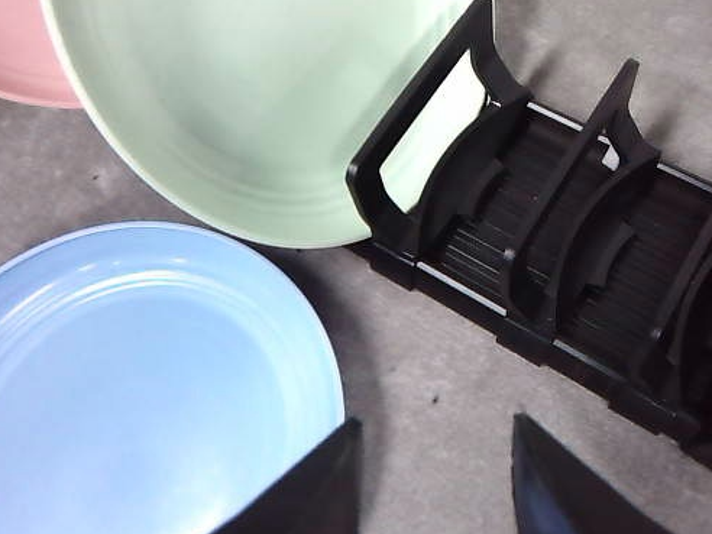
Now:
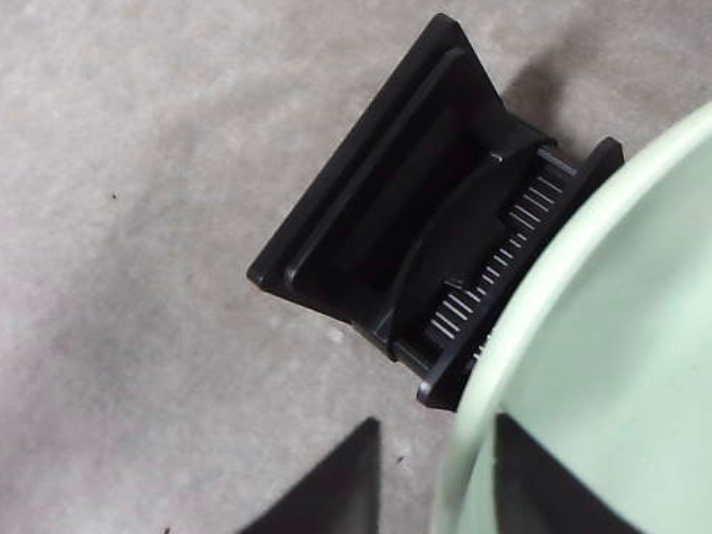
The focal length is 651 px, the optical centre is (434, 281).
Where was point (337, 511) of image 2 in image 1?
on the gripper
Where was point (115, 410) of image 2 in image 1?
out of view
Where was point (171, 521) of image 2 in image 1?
out of view
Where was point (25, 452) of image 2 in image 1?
out of view
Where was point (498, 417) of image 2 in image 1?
on the gripper
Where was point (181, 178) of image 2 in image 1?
out of view
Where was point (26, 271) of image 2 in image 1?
out of view
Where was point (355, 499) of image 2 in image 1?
on the gripper
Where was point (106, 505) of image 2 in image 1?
out of view
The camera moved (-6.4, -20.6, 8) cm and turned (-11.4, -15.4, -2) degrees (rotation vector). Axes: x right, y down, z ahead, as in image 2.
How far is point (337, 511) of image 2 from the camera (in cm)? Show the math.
Match in image 1: it moves with the camera, so can't triangulate
Depth ≈ 8.7 cm
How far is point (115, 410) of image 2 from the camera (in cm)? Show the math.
Match in image 1: out of view, so can't triangulate
Depth ≈ 33.0 cm
